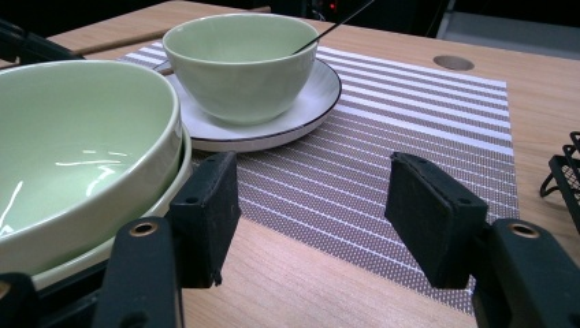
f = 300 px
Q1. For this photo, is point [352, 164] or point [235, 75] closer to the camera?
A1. point [235, 75]

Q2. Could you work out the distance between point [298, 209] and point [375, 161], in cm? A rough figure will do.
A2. 8 cm

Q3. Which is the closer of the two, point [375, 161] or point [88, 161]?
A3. point [88, 161]

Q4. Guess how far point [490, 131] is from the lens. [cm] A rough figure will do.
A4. 26 cm

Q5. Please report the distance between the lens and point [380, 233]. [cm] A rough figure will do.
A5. 18 cm

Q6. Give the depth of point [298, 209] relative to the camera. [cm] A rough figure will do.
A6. 20 cm

